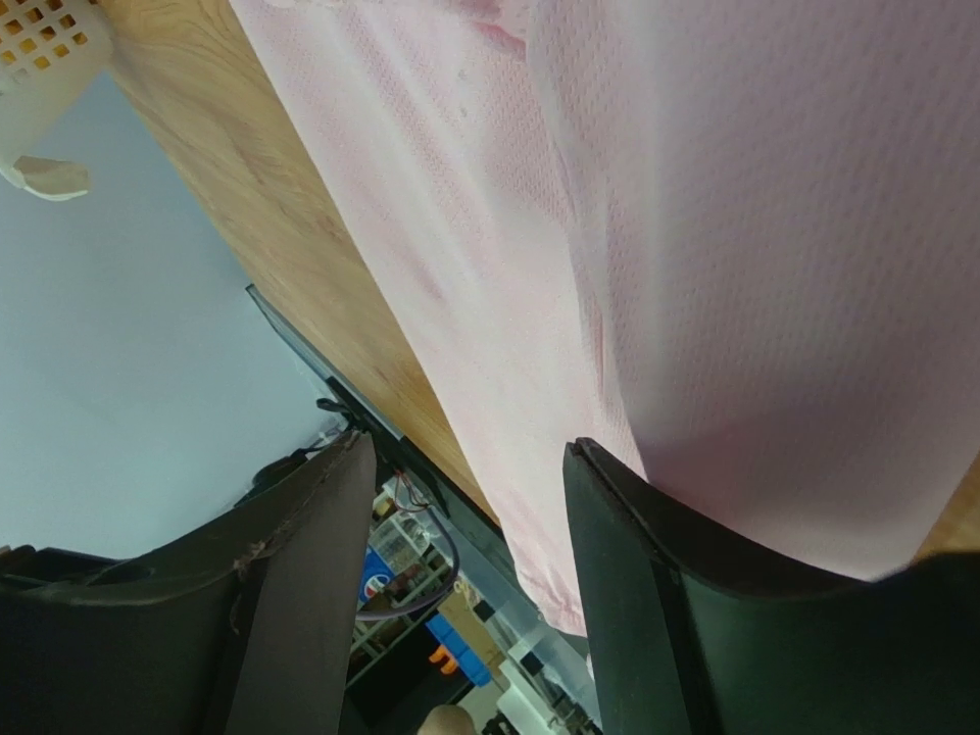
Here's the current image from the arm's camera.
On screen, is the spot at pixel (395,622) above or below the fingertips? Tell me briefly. The spot at pixel (395,622) appears below the fingertips in the image.
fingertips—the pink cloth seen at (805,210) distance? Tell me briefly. Close to 86 mm.
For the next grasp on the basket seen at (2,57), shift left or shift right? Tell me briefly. Left for the basket.
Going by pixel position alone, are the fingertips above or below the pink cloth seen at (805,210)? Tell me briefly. In the shot, the fingertips are below the pink cloth seen at (805,210).
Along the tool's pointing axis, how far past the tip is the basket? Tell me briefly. 286 mm.
